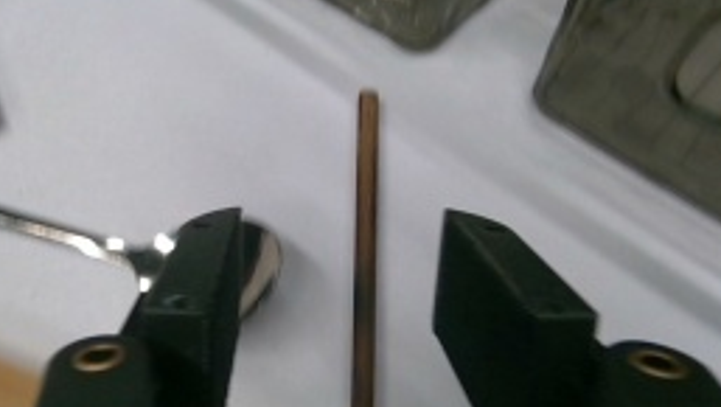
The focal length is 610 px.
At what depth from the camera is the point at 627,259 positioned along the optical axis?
0.184 meters

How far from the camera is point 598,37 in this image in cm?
17.6

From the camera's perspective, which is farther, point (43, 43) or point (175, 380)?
point (43, 43)

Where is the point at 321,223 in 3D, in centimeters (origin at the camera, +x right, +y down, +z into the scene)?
(-1.3, 0.6, 18.8)

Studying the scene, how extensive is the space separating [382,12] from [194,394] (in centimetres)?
17.5

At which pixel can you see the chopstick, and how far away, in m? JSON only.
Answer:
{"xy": [366, 296], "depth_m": 0.174}

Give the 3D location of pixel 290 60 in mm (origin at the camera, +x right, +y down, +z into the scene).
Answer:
(-26, -52, 222)

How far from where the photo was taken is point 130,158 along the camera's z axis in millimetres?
199

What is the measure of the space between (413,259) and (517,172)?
0.045m

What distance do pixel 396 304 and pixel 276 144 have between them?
0.067 metres

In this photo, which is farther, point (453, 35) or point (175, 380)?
point (453, 35)

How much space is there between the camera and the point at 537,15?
9.19 inches

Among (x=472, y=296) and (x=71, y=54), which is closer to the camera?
(x=472, y=296)

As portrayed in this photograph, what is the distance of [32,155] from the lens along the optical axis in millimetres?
200

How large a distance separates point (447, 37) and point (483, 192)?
66mm

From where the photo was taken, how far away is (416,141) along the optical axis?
205mm

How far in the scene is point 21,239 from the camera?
0.601 ft

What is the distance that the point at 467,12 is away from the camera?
0.748 feet
